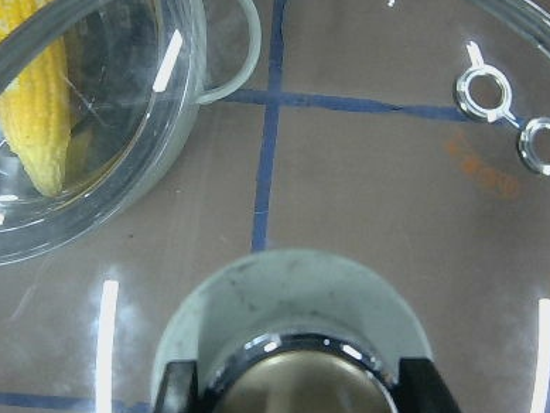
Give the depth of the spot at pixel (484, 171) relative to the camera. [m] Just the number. 0.487
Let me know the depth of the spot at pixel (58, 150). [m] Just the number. 0.340
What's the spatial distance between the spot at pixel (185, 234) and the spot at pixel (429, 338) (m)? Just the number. 0.196
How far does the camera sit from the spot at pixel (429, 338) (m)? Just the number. 0.502
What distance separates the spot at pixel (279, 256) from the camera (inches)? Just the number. 6.4
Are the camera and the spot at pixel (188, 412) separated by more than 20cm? nope
